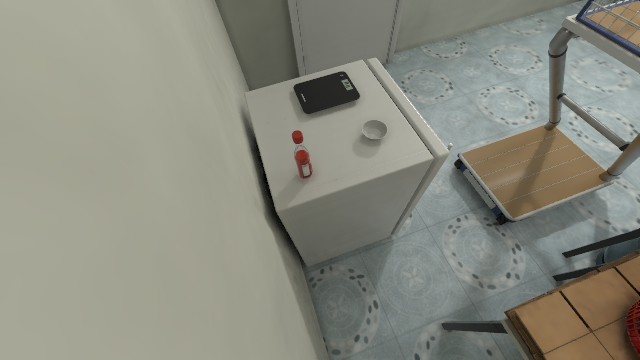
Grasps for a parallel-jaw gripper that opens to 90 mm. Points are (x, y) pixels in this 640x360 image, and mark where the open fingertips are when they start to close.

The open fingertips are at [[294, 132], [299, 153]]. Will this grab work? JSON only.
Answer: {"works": true}

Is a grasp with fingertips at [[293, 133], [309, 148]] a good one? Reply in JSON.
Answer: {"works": true}

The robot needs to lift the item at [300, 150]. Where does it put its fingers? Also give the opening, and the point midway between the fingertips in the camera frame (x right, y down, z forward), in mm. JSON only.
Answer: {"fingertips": [[287, 150], [310, 136]], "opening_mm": 71, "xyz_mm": [-53, -94, 636]}

